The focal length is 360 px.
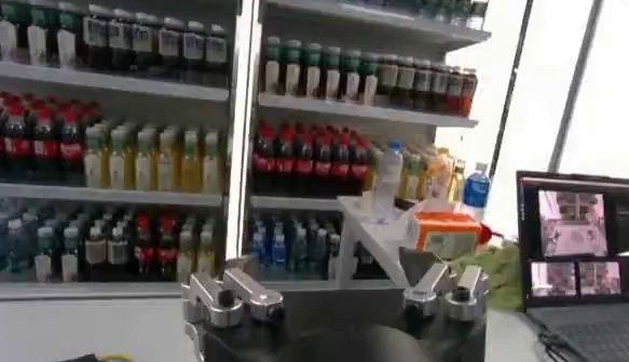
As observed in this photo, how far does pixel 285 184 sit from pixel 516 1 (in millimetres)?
1631

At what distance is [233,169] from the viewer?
3.720ft

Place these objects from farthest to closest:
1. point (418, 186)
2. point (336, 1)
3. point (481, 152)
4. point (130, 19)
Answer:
1. point (481, 152)
2. point (418, 186)
3. point (336, 1)
4. point (130, 19)

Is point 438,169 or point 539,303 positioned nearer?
point 539,303

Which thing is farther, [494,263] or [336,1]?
[336,1]

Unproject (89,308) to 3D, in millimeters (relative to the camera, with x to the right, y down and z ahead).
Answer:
(-303, 171, 483)

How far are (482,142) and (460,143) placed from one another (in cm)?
25.0

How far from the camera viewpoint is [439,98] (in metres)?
1.387

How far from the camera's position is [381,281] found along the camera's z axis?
1.436 meters

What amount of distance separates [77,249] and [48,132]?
386 mm

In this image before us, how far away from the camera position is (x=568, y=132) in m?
2.183

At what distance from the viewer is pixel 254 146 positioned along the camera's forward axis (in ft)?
4.051

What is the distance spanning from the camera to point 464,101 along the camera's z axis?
1.409m

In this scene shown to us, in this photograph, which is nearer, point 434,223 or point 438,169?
point 434,223

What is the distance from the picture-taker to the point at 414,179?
140.7 centimetres

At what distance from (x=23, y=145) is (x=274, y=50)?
0.828m

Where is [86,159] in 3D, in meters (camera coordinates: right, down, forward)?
(-0.723, -0.068, 1.145)

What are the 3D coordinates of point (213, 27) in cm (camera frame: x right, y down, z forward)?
(-33.5, -50.7, 119.0)

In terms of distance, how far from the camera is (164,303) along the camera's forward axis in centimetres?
51.5

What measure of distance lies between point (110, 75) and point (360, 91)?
2.720 ft

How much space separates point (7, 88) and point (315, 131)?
1.159 meters

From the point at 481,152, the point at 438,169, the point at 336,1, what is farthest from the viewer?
the point at 481,152

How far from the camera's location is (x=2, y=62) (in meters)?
1.051
